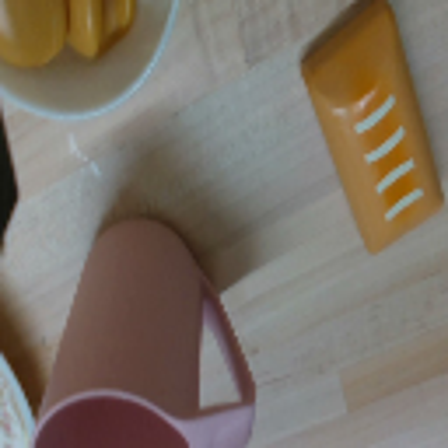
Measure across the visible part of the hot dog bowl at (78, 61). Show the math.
Real size ≈ 6.6 cm
Edges: (16, 102), (166, 37)
Apparent size = √((166 − 16)² + (102 − 37)²) = 163 px
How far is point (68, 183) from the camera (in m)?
0.248
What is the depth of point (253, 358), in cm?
29.6
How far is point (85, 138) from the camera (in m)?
0.238
